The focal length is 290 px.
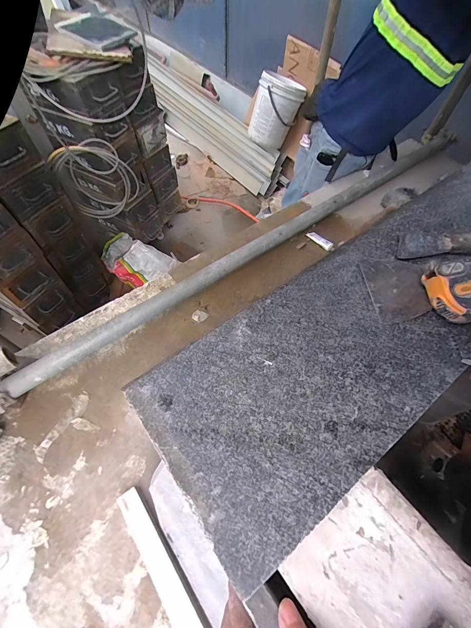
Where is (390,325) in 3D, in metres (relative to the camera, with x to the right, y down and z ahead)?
(0.182, 0.014, 0.343)

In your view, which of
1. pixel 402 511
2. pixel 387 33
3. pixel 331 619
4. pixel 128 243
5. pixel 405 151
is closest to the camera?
pixel 331 619

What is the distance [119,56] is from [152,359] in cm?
128.1

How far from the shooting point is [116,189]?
156.3cm

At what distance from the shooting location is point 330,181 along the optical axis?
1.17 metres

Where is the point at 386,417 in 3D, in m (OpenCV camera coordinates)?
(0.151, 0.104, 0.290)

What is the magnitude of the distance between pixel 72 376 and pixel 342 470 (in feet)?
2.27

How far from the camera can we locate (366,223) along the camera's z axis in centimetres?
101.3

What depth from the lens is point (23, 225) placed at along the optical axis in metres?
1.13

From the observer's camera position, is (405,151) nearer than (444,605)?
No

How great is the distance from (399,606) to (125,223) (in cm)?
188.5

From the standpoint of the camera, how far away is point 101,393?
706 mm

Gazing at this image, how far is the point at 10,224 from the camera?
3.552 feet

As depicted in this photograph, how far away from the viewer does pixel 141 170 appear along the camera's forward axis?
1575 millimetres

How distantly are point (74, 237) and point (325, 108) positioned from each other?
1.17 metres

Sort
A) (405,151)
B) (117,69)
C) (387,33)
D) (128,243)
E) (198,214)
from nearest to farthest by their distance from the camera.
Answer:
(387,33)
(117,69)
(405,151)
(128,243)
(198,214)

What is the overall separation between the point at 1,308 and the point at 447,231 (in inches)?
79.20

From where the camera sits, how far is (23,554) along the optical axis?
0.55m

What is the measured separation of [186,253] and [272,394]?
1877 mm

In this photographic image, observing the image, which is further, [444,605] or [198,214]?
[198,214]

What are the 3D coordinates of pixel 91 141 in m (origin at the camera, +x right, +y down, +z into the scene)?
(-0.598, -0.715, 1.209)

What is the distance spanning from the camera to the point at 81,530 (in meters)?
0.57

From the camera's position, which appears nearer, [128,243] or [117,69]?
[117,69]
